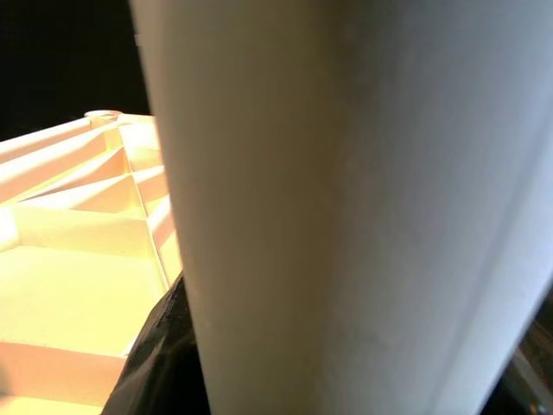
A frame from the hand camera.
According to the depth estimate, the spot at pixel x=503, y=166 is 0.047 meters from the camera.
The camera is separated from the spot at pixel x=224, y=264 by 0.059 meters.
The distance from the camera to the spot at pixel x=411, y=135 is 0.046 meters.
